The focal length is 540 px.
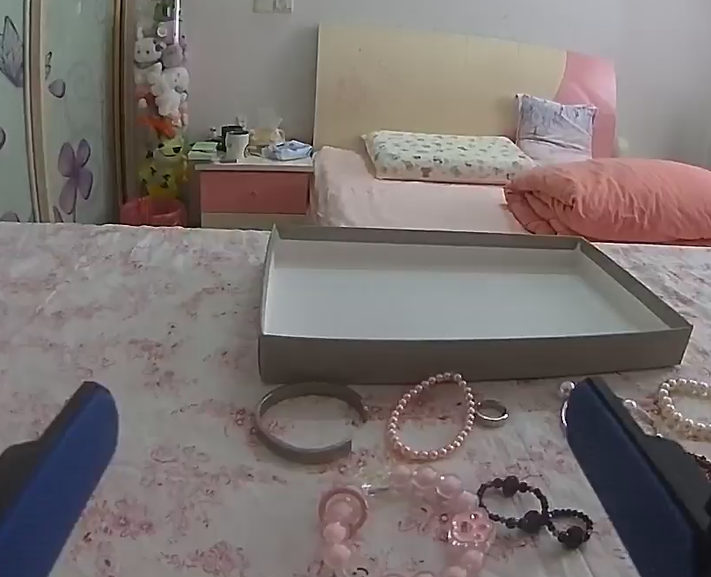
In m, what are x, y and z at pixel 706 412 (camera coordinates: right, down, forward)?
(0.250, 0.094, 0.322)

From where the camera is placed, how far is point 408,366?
341mm

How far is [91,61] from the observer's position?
176.1 cm

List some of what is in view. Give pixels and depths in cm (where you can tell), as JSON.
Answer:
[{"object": "ring", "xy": [493, 412]}, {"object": "chunky pink bead string", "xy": [400, 544]}, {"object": "pink pearl bracelet", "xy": [433, 416]}, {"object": "grey cuff", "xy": [305, 420], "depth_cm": 31.0}]

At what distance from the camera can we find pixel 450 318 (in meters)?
0.432

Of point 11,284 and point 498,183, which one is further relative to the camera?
point 498,183

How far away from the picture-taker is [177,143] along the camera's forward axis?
211.1 cm

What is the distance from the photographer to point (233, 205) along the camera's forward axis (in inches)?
82.62

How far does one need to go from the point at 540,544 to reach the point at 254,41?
2329 mm

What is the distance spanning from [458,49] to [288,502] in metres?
2.337

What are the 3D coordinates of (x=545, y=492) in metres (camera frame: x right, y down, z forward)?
(0.101, 0.110, 0.263)

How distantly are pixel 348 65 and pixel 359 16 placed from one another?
243mm

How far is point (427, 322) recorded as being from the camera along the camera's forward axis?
16.75 inches

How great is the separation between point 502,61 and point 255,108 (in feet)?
3.761

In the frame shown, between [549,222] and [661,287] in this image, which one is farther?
[549,222]

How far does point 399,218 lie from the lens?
5.284 ft

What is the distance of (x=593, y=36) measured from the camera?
7.577 feet

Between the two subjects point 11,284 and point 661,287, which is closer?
point 11,284
